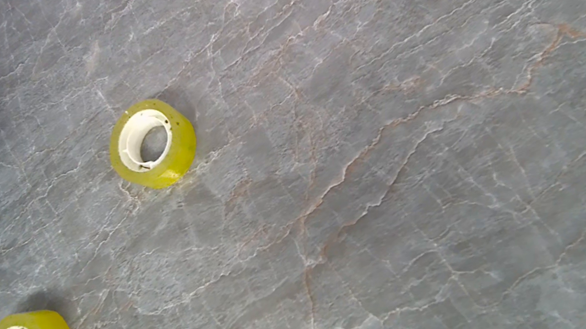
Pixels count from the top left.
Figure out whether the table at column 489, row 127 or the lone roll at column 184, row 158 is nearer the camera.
table

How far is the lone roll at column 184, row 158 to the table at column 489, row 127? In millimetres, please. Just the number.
167

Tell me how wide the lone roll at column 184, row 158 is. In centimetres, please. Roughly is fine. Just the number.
5

